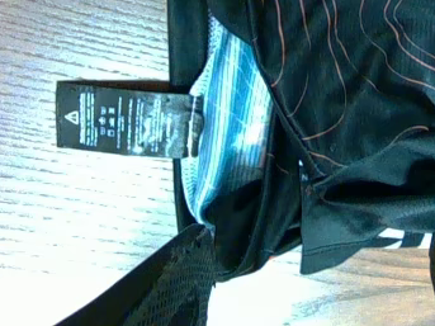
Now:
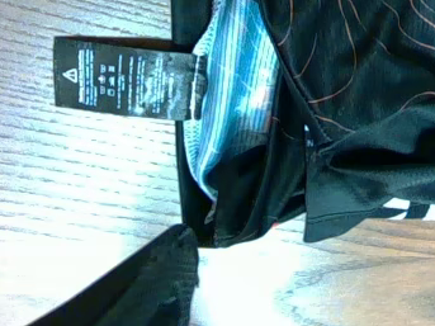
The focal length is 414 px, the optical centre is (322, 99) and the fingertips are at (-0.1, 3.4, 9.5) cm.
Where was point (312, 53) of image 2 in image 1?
[304, 93]
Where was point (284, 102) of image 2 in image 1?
[278, 138]
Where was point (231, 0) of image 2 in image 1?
[226, 43]
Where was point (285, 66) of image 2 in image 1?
[279, 106]
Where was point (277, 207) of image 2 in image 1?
[273, 240]
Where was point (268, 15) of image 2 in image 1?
[261, 59]
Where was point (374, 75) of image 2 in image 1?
[364, 111]
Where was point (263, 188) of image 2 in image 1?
[259, 222]
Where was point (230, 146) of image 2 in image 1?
[226, 181]
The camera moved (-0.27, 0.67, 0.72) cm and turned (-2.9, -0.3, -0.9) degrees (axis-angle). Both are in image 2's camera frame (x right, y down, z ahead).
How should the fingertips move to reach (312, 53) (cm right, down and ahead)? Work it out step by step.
Same point in image 1: (304, 93)
Lens distortion: small
Corrected for the turn = (304, 93) rotated by (2.9, 0.3, 0.9) degrees = (306, 72)
Disparity in y = 72 - 53 = 19 px
Pixels from centre = 72 - 99 = -27 px
Depth = (focal length × move down - pixels from centre × move ahead) / disparity = (414 × 0.67 - (-27) × 0.72) / 19 = (277.38 - (-19.44)) / 19 = 296.82 / 19 = 15.6 cm
Right of the camera = (x - centre x) × depth / focal length = (312 - 322) × 15.6 / 414 = -0.4 cm
Down from the camera = (y - centre y) × depth / focal length = (53 - 99) × 15.6 / 414 = -1.7 cm
Offset = (right, down, depth) - fingertips = (-0.4, -1.7, 15.6) - (-0.1, 3.4, 9.5) = (-0.3, -5.1, 6.1) cm
Between the fingers? no
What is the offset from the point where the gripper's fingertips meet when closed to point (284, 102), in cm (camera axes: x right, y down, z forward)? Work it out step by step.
Same point in image 1: (278, 138)
Lens distortion: small
Corrected for the turn = (278, 138) rotated by (2.9, 0.3, 0.9) degrees = (280, 116)
Disparity in y = 116 - 102 = 14 px
Pixels from centre = 116 - 99 = 17 px
Depth = (focal length × move down - pixels from centre × move ahead) / disparity = (414 × 0.67 - 17 × 0.72) / 14 = (277.38 - 12.24) / 14 = 265.14 / 14 = 18.9 cm
Right of the camera = (x - centre x) × depth / focal length = (284 - 322) × 18.9 / 414 = -1.7 cm
Down from the camera = (y - centre y) × depth / focal length = (102 - 99) × 18.9 / 414 = 0.1 cm
Offset = (right, down, depth) - fingertips = (-1.7, 0.1, 18.9) - (-0.1, 3.4, 9.5) = (-1.6, -3.3, 9.4) cm
Between the fingers? no
